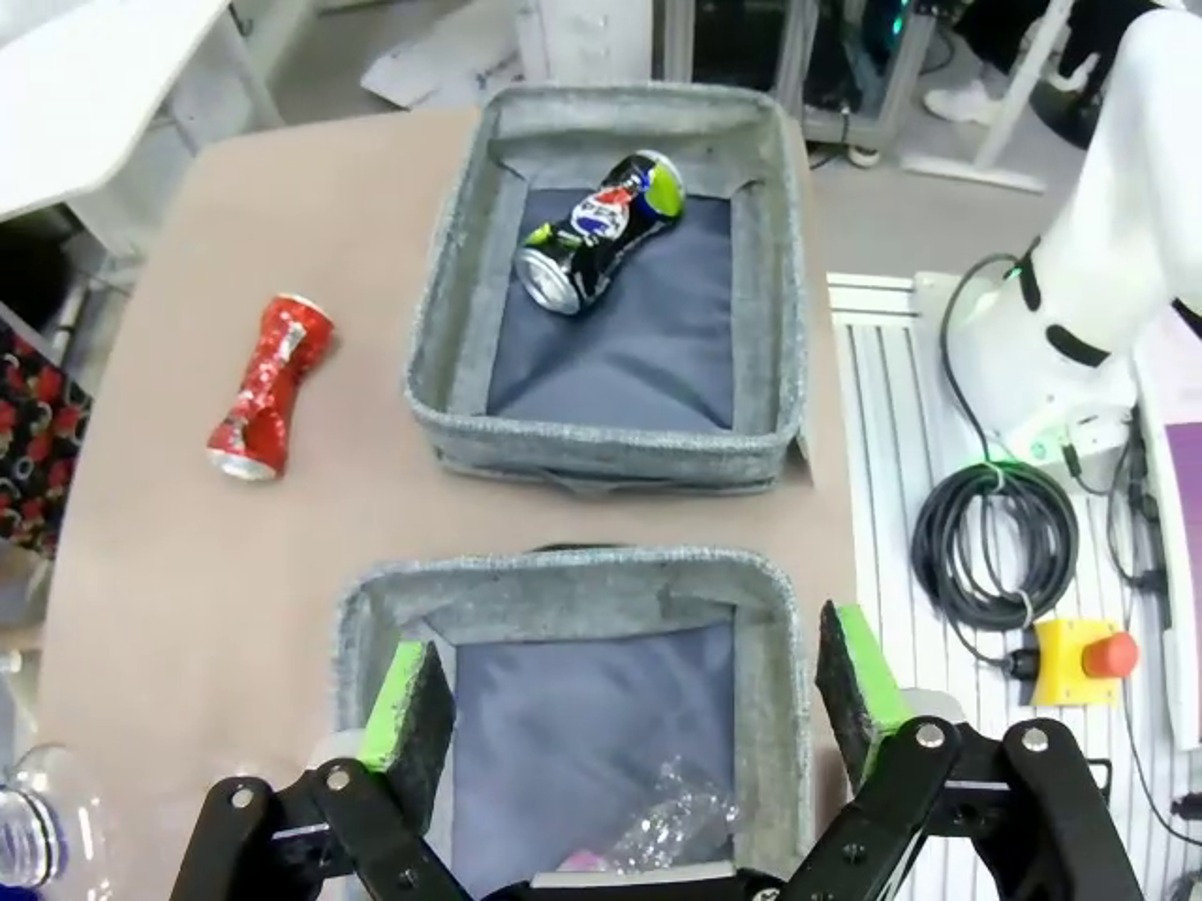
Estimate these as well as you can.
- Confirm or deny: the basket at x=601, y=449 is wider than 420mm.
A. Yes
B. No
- B. No
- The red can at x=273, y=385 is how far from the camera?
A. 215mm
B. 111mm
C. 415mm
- C. 415mm
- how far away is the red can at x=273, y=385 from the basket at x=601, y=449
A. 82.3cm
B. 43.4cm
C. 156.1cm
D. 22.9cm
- D. 22.9cm
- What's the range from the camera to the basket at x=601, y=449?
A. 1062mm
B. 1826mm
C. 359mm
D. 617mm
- C. 359mm
